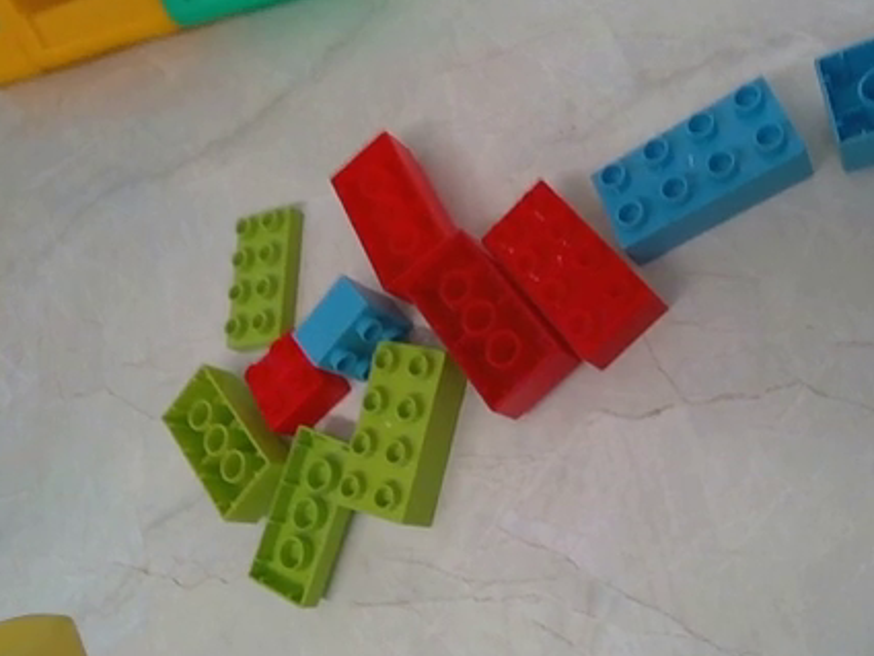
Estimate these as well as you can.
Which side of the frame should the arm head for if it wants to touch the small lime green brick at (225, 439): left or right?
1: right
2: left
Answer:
2
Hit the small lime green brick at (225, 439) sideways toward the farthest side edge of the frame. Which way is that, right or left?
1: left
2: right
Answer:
2
